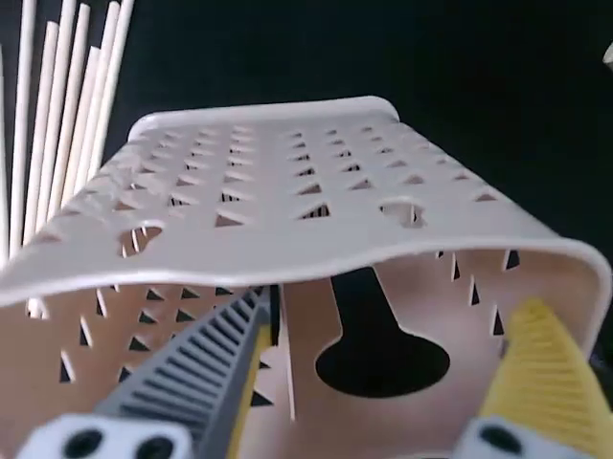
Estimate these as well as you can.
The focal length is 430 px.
distant one of the spot at (160, 443), the spot at (609, 82) = the spot at (609, 82)
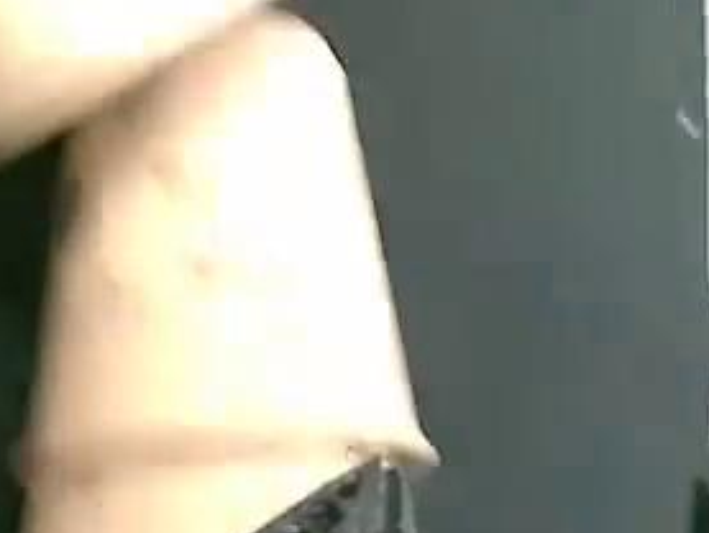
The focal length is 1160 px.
distant one of the spot at (589, 129), the spot at (172, 234) = the spot at (589, 129)
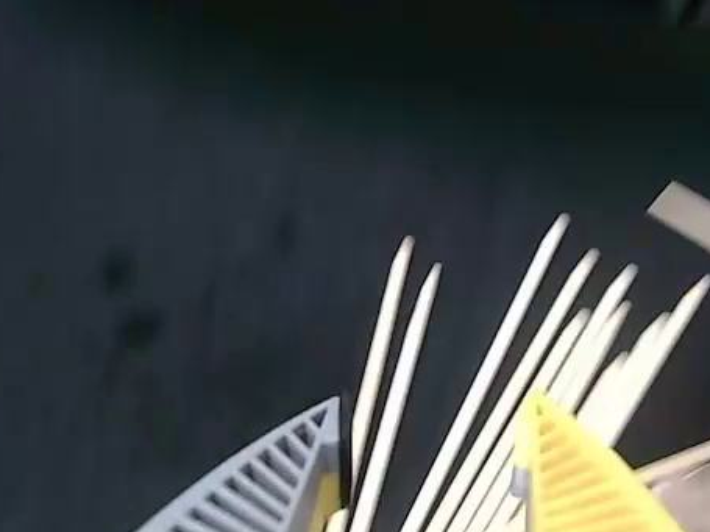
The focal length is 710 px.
distant one of the spot at (41, 512), the spot at (328, 64) = the spot at (328, 64)
